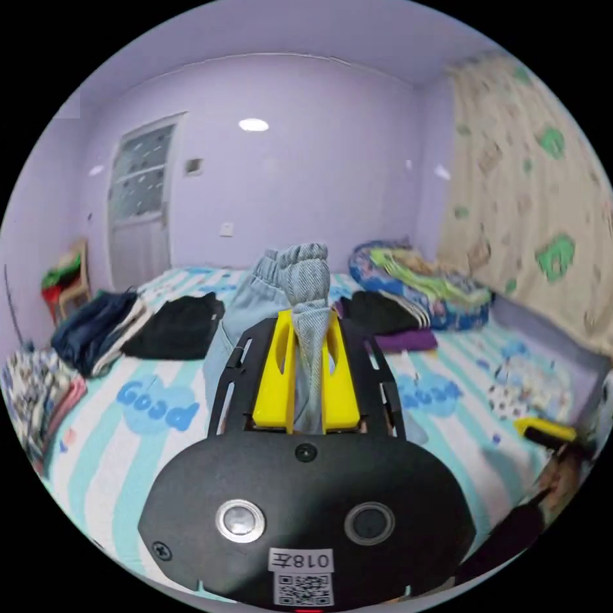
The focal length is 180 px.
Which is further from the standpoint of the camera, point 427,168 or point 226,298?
point 427,168

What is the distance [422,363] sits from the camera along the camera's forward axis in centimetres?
50.1

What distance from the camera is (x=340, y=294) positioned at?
105.1 cm

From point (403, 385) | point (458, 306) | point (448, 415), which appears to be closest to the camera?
point (448, 415)

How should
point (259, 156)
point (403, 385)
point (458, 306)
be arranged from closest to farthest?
point (403, 385) → point (458, 306) → point (259, 156)

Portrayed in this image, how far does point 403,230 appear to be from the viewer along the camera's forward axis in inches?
56.30

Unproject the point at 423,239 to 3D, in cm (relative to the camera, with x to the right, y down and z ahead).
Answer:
(98.5, -56.8, 129.4)

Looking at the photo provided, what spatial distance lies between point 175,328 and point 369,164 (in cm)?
170.5

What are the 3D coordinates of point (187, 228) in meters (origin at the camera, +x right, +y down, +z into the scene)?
(-0.955, -0.632, 1.218)

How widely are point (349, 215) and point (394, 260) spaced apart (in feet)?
1.803

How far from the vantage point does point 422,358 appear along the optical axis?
52.6 cm

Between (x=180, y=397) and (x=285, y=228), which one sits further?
(x=285, y=228)

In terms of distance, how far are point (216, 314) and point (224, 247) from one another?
91.8 cm

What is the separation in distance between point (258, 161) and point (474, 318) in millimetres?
1742

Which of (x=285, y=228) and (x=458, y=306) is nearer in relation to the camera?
(x=458, y=306)

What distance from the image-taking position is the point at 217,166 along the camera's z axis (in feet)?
3.515

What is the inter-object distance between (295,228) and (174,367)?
4.079 ft

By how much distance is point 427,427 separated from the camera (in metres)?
0.290

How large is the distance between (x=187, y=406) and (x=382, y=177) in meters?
1.839

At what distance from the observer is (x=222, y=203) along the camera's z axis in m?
1.192

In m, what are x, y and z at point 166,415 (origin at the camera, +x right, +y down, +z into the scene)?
(-0.294, 0.224, 0.273)

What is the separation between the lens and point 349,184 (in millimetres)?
1251

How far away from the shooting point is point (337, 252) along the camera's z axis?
4.771 ft
